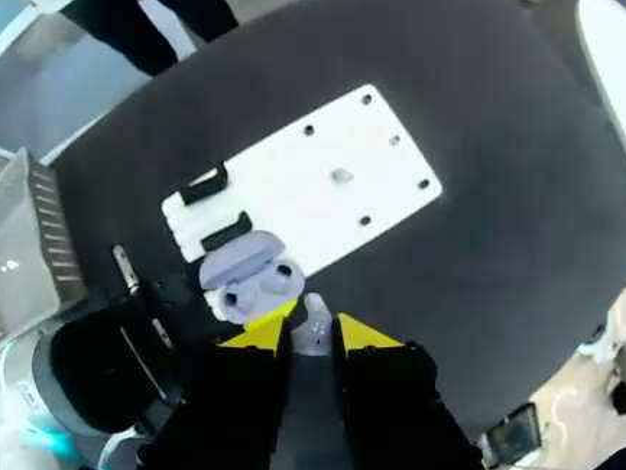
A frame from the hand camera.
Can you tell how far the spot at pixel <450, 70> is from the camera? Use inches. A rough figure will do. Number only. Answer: 13
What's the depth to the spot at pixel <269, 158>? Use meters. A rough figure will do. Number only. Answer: 0.34
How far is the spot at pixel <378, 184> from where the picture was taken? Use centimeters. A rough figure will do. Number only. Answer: 33
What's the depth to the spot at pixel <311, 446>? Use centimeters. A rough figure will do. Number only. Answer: 32
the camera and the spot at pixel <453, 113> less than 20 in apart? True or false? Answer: true
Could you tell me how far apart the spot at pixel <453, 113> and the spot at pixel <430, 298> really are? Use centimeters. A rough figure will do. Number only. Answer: 23
